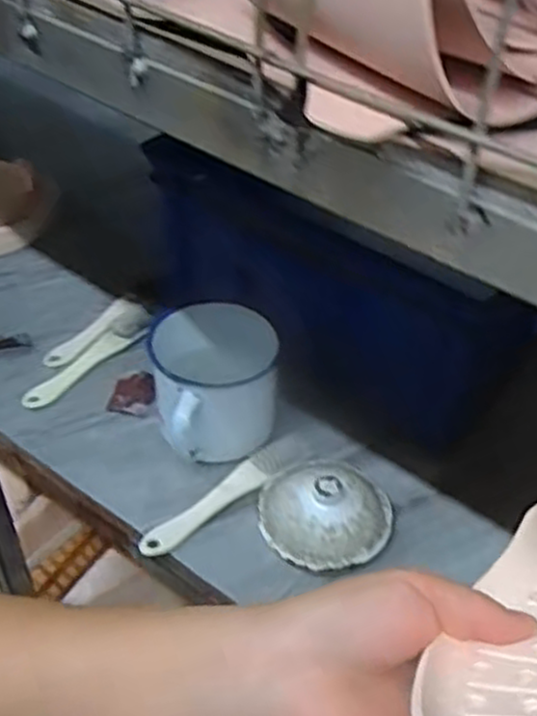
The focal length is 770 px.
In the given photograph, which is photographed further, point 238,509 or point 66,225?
point 66,225

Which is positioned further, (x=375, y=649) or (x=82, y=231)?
(x=82, y=231)

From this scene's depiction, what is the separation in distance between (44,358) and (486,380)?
424mm

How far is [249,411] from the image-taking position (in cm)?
68.6

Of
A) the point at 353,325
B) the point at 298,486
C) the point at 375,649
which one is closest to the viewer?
the point at 375,649

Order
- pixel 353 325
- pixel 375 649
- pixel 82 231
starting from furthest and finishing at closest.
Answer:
pixel 82 231
pixel 353 325
pixel 375 649

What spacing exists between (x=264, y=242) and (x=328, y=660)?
43.8 cm

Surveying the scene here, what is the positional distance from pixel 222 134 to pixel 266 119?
0.085 ft

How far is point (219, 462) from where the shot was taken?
0.652m

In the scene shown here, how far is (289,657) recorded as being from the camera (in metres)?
0.273

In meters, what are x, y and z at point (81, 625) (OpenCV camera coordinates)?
(-0.076, 0.110, 0.318)

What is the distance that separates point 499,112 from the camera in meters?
0.242

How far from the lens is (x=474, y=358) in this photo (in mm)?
731

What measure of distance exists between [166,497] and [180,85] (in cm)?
37.9

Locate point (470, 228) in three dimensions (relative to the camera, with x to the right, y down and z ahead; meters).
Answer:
(0.067, -0.043, 0.253)

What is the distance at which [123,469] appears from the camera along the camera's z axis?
0.647m

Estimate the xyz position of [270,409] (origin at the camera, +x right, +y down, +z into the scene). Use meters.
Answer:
(0.002, 0.046, 0.694)

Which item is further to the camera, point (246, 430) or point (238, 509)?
point (246, 430)

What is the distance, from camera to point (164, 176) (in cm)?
72.0

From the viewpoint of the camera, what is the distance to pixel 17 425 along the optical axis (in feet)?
2.227

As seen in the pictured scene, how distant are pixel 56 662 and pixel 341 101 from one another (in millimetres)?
232

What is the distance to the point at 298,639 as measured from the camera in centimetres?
27.5

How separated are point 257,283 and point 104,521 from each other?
0.240 metres
